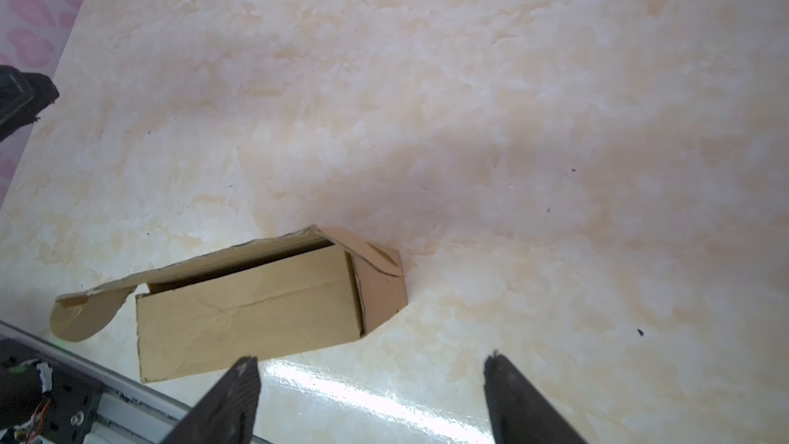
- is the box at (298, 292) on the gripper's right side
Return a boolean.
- false
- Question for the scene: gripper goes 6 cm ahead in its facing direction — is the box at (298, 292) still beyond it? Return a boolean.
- true
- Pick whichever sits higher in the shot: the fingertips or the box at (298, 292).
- the box at (298, 292)
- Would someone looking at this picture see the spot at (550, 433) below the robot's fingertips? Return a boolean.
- true
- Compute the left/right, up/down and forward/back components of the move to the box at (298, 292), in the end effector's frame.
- left by 4.1 cm, down by 3.7 cm, forward by 7.3 cm
